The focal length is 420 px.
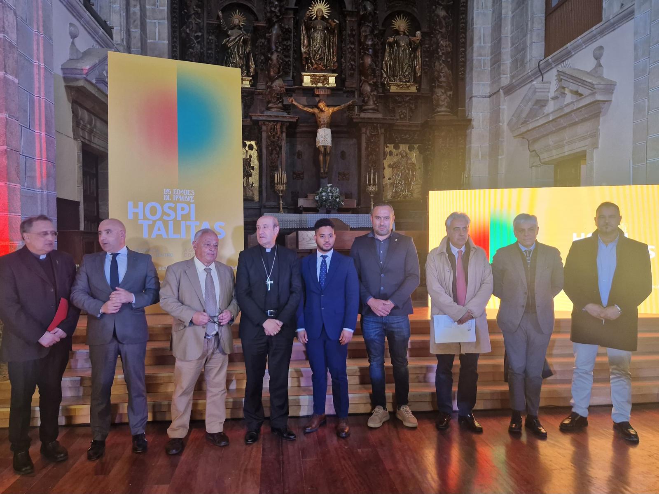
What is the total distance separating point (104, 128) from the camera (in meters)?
6.82

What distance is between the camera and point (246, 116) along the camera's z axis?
8141mm

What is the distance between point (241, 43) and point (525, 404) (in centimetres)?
770

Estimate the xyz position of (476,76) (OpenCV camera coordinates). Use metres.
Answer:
(2.87, -3.34, 8.22)

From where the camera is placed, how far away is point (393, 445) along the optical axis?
2.90 meters

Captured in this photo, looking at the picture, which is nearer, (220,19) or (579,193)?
(579,193)

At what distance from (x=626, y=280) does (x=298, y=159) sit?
6289 mm

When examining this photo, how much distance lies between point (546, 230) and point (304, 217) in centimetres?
343

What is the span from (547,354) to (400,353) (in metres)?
1.86

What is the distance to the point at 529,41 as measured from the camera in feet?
23.4

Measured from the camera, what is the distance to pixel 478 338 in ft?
10.0

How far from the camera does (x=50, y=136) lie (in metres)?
4.18

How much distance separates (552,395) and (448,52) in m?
6.98

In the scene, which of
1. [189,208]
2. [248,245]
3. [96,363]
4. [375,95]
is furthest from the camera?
[375,95]

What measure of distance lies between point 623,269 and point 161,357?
382cm

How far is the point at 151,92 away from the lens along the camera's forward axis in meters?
4.01

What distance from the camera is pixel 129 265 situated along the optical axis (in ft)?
9.31

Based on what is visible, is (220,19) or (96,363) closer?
(96,363)

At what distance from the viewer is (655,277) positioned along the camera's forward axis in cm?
437

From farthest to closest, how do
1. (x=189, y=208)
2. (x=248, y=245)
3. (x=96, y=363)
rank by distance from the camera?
(x=248, y=245)
(x=189, y=208)
(x=96, y=363)

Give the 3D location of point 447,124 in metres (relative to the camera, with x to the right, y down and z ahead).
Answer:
(2.30, -2.39, 8.20)

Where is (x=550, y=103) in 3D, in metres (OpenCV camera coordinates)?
(3.44, -2.25, 6.56)

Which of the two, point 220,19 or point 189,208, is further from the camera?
point 220,19
